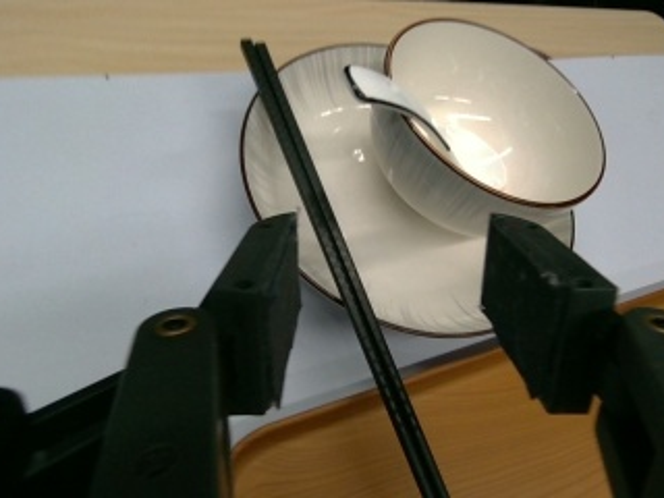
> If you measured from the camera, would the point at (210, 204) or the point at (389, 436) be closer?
the point at (389, 436)
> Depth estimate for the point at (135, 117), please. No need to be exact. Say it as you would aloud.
twenty-five centimetres
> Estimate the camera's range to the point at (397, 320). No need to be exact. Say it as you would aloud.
nineteen centimetres
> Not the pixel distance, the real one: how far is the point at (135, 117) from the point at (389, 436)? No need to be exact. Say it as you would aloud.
twenty centimetres
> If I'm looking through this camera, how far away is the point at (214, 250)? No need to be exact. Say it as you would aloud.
twenty-two centimetres
